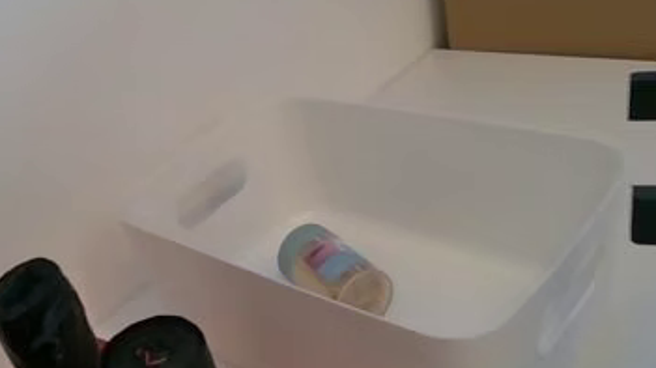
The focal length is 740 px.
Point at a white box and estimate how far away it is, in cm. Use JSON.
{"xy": [486, 219], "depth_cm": 52.9}
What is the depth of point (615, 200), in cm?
40.6
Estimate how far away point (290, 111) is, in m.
0.613
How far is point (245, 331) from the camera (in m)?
0.465
